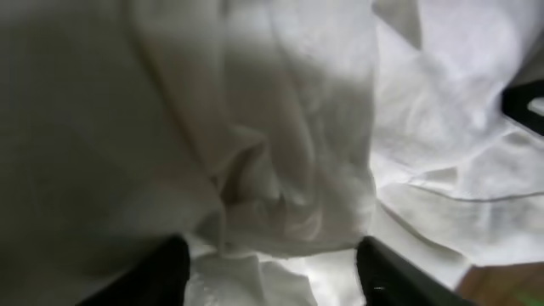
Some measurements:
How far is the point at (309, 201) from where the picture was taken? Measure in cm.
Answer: 10.7 centimetres
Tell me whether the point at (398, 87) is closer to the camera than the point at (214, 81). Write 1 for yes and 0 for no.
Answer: 0
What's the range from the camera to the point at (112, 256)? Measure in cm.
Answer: 9.4 centimetres
